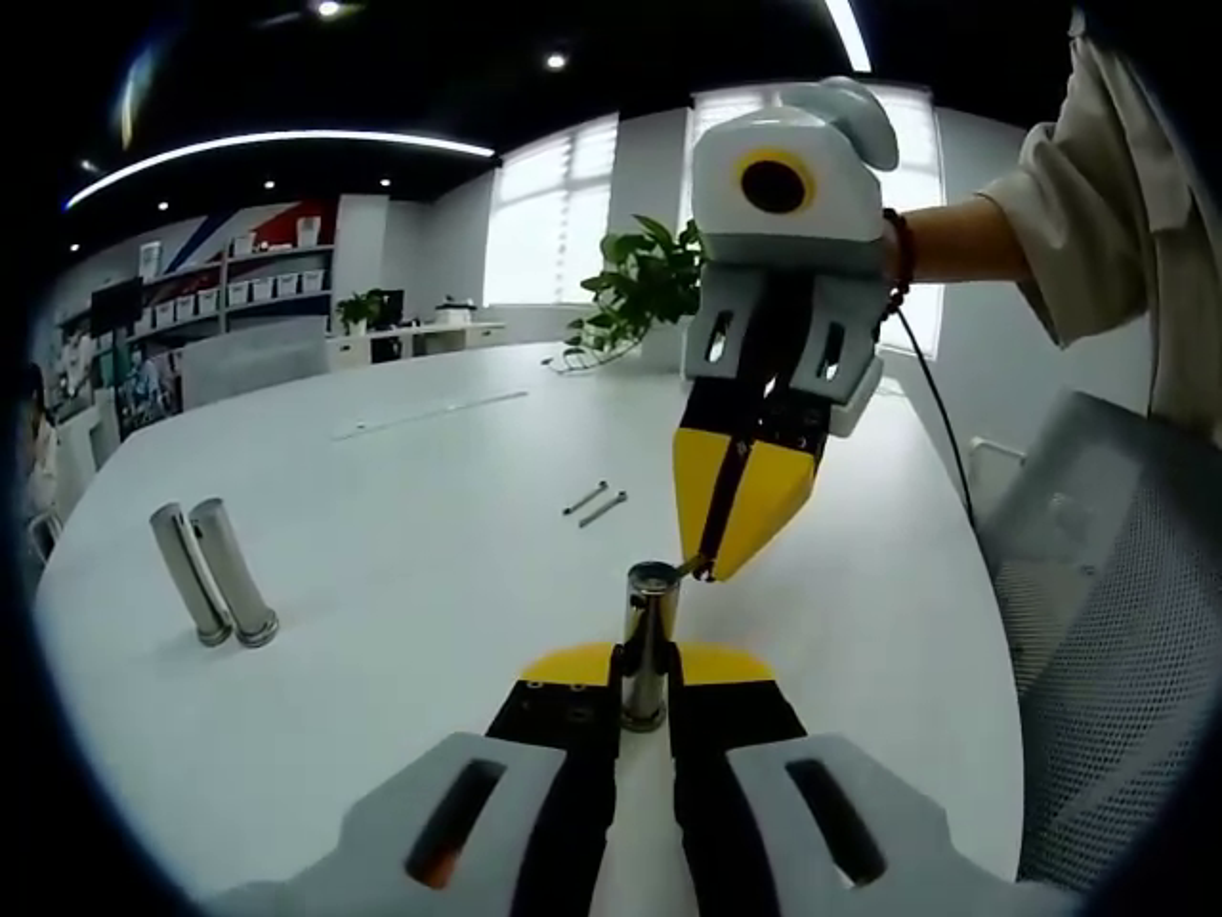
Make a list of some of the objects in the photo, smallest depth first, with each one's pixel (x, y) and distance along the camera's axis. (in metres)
green potted plant: [648, 279]; 0.790 m
white desk: [344, 352]; 2.088 m
green potted plant: [356, 312]; 2.426 m

